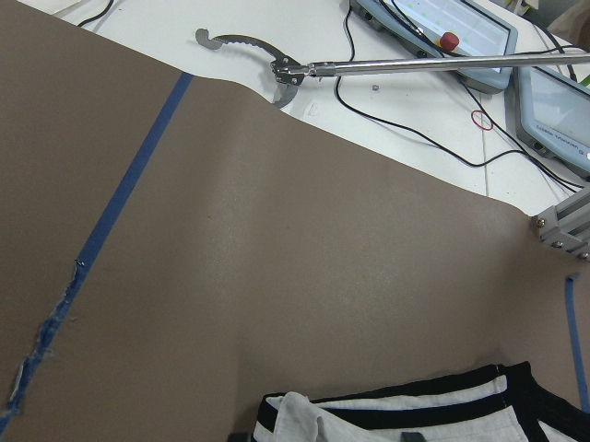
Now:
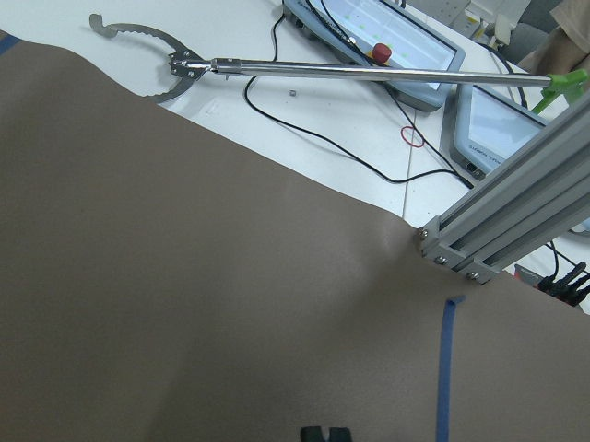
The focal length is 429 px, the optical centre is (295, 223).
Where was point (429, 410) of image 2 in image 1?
[570, 369]
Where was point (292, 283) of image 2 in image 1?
[450, 273]
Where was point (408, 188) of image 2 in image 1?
[487, 171]
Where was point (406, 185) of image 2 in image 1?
[484, 168]
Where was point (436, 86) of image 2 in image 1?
[500, 69]
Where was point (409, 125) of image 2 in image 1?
[478, 109]
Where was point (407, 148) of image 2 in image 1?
[479, 132]
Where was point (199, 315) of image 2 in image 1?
[393, 306]
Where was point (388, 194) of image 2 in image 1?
[472, 178]
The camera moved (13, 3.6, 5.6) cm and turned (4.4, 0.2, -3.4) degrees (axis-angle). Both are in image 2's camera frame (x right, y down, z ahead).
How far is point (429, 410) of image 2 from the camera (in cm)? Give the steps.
In image 1: (570, 369)
Lens distortion: small
Corrected for the turn = (570, 369) rotated by (-4.4, -0.2, 3.4) degrees = (566, 423)
Parallax in x = 566 - 429 = 137 px
Pixels from centre = 566 - 295 = 271 px
Depth = (focal length * move right - pixels from centre * move ahead) / parallax = (429 * 13 - 271 * 5.6) / 137 = (5577 - 1517.6) / 137 = 4059.4 / 137 = 29.6 cm
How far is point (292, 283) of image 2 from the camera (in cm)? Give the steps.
In image 1: (450, 273)
Lens distortion: small
Corrected for the turn = (450, 273) rotated by (-4.4, -0.2, 3.4) degrees = (446, 316)
Parallax in x = 446 - 292 = 154 px
Pixels from centre = 446 - 295 = 151 px
Depth = (focal length * move right - pixels from centre * move ahead) / parallax = (429 * 13 - 151 * 5.6) / 154 = (5577 - 845.6) / 154 = 4731.4 / 154 = 30.7 cm
